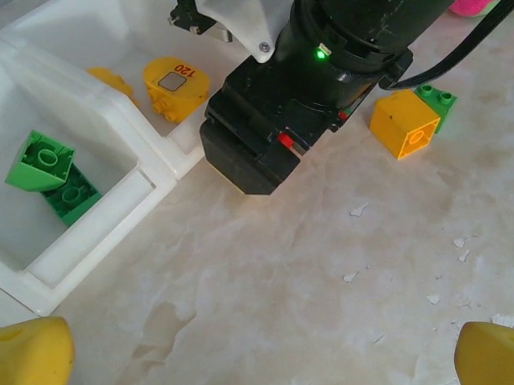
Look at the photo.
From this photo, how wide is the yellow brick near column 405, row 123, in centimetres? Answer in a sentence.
The width across the yellow brick near column 405, row 123 works out to 5.3 centimetres.
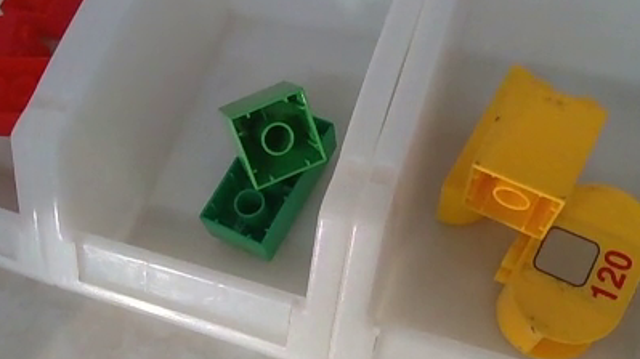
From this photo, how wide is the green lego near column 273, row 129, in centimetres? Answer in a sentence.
The width across the green lego near column 273, row 129 works out to 3.2 centimetres.
